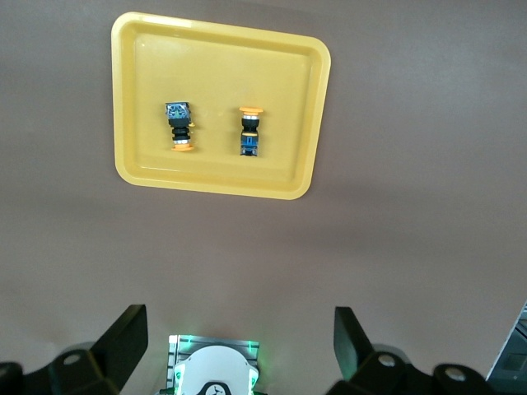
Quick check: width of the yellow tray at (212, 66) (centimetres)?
33.2 cm

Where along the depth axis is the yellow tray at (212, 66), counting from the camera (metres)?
0.515 m

